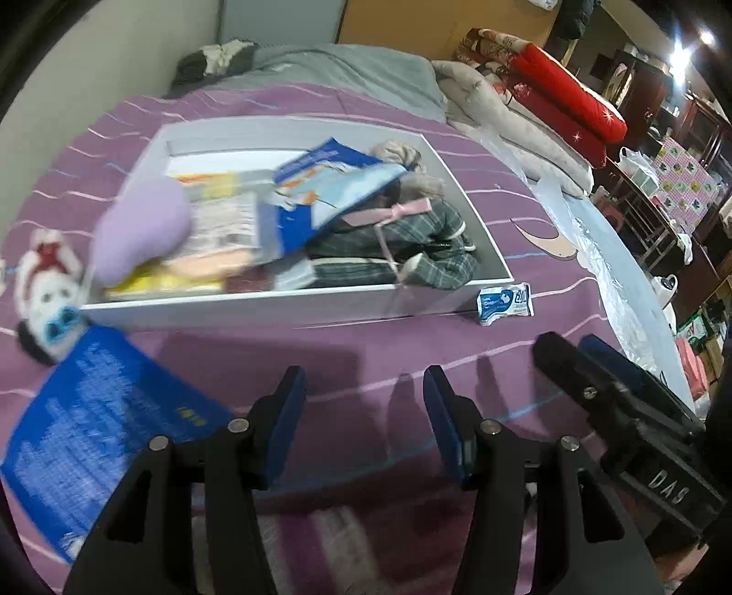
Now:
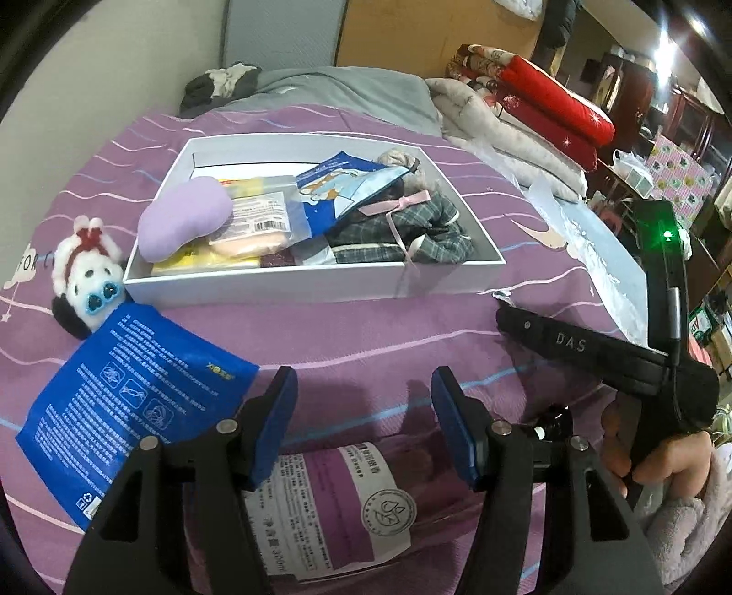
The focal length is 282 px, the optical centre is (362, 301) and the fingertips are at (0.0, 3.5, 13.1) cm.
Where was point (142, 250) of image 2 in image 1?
[96, 272]
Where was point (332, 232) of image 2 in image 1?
[311, 243]
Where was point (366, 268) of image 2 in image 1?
[349, 292]
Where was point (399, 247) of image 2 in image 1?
[390, 266]
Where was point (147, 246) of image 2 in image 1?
[99, 268]
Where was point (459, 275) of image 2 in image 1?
[460, 294]
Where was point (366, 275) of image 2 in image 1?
[350, 299]
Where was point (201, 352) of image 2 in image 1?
[170, 391]
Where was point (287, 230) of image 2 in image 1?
[255, 245]
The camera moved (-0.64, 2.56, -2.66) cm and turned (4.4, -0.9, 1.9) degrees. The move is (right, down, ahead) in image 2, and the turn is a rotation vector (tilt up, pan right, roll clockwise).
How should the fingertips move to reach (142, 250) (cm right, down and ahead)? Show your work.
Same point in image 1: (96, 272)
Lens distortion: too large to triangulate
Estimated depth ~ 11.9 cm
Right of the camera ~ -12.2 cm
Down from the camera ~ -2.9 cm
From the fingertips = (right, down, depth) - fingertips = (-12.2, -2.9, 11.9) - (0.0, 3.5, 13.1) = (-12.2, -6.4, -1.2) cm
If I closed now, would that point be between the fingertips? no
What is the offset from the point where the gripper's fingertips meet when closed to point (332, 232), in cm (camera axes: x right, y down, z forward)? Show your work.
Same point in image 1: (311, 243)
Lens distortion: small
Corrected for the turn = (311, 243) rotated by (-4.4, 0.9, -1.9) degrees = (315, 267)
Disparity in y = 267 - 232 = 35 px
Pixels from centre = 267 - 301 = -34 px
Depth = (focal length * move down - pixels from centre * move ahead) / disparity = (282 * 2.56 - (-34) * (-2.66)) / 35 = (721.92 - 90.44) / 35 = 631.48 / 35 = 18.0 cm
Right of the camera ~ -2.0 cm
Down from the camera ~ -4.6 cm
From the fingertips = (right, down, depth) - fingertips = (-2.0, -4.6, 18.0) - (0.0, 3.5, 13.1) = (-2.0, -8.1, 4.9) cm
If I closed now, would that point be between the fingertips? no
